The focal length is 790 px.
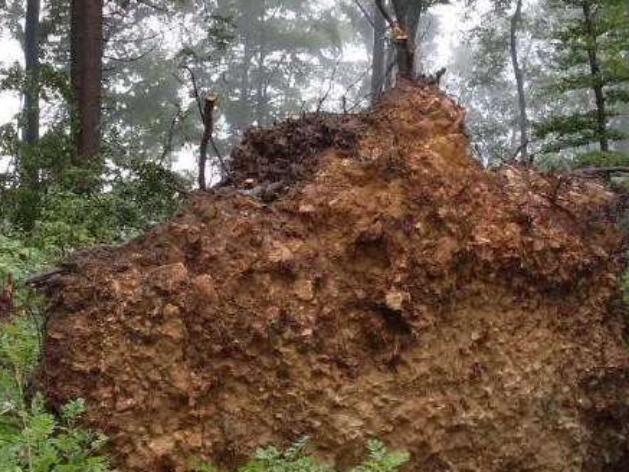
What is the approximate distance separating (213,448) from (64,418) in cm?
80

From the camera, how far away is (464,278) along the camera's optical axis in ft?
15.7

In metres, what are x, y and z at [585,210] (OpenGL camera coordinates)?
(1.79, 0.17, -5.31)

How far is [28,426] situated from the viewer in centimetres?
364

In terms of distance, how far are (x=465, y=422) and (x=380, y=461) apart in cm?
86

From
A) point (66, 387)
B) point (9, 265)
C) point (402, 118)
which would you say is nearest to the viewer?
point (66, 387)

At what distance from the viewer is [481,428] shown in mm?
4692

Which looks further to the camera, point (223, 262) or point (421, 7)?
point (421, 7)

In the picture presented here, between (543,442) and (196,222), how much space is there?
8.09ft

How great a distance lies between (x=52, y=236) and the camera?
840cm

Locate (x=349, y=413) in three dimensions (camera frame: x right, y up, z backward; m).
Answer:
(0.19, -0.98, -4.44)

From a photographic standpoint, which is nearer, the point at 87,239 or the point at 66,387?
the point at 66,387

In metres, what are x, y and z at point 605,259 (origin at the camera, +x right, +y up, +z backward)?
(1.92, -0.15, -5.31)

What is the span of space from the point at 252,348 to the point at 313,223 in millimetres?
836

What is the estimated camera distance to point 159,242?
15.1 feet

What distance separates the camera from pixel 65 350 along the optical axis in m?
4.16

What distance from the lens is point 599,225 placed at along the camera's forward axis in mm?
5379

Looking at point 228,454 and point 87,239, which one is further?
point 87,239

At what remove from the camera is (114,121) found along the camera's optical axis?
25994 millimetres

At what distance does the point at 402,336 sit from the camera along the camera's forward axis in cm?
465

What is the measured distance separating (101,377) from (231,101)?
95.3 ft

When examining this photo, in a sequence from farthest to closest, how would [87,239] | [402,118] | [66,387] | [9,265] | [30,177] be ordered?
[30,177] → [87,239] → [9,265] → [402,118] → [66,387]

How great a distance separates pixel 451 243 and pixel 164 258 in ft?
5.54
